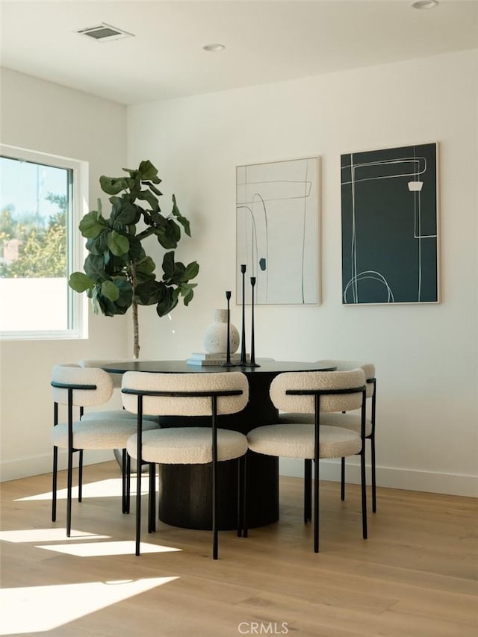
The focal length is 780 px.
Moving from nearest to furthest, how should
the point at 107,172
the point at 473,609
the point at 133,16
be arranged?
the point at 473,609 < the point at 133,16 < the point at 107,172

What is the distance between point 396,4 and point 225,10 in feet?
3.09

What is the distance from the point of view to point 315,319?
550cm

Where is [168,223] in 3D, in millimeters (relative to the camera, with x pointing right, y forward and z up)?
(-527, 5793, 709)

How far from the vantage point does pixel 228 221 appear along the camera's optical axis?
19.4 feet

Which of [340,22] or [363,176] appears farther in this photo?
[363,176]

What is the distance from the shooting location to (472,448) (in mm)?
4918

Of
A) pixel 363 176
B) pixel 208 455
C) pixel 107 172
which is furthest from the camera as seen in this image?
pixel 107 172

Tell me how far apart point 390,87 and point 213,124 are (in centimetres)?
144

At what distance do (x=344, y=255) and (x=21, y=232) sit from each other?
234 cm

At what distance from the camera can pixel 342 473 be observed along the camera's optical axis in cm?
462

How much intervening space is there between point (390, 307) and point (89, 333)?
93.3 inches

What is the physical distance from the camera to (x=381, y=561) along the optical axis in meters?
3.48

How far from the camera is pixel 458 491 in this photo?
4.92m

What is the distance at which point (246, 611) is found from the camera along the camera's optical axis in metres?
2.85

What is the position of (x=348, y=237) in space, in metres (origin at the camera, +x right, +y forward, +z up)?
(0.75, 5.34, 0.56)

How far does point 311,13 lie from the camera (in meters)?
4.37

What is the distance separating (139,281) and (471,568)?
10.7 feet

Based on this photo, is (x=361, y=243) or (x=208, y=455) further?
(x=361, y=243)

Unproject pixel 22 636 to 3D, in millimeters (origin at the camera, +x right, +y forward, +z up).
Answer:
(-730, 2607, -1070)

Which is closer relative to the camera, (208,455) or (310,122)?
(208,455)

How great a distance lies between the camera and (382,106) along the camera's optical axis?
5.22 m

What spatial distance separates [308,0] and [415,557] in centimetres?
291
